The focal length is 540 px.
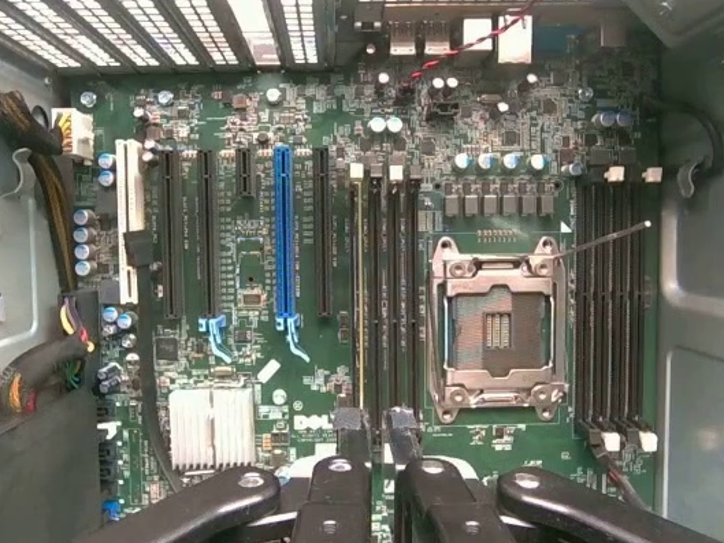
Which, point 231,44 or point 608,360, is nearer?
point 231,44

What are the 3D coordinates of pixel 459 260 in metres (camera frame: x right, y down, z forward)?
(0.053, -0.006, 0.297)

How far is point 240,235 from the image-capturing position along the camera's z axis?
0.29 meters

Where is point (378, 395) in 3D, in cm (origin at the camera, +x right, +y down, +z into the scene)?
(0.9, 6.9, 30.0)

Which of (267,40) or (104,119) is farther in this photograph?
(104,119)

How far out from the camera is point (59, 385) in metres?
0.26

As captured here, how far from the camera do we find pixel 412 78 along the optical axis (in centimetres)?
26.9

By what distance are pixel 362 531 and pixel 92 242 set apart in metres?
0.26

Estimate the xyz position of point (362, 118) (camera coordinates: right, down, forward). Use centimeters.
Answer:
(0.0, -8.4, 29.4)

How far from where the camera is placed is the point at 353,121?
294 mm

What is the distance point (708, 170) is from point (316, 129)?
20.0cm

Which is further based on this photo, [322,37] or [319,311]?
[319,311]

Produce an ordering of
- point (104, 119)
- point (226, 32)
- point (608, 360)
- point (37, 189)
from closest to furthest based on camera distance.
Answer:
point (226, 32), point (37, 189), point (104, 119), point (608, 360)

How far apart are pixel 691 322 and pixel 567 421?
0.278 feet

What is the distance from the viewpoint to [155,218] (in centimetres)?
29.2

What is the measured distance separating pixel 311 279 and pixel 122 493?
0.530ft

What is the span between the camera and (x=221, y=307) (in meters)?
0.30

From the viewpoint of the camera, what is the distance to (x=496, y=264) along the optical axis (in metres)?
0.30

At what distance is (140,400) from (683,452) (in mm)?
297

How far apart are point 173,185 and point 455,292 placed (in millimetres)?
162

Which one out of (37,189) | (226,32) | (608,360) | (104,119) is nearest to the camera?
(226,32)

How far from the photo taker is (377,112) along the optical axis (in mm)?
294

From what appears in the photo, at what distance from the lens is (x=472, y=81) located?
0.30 metres
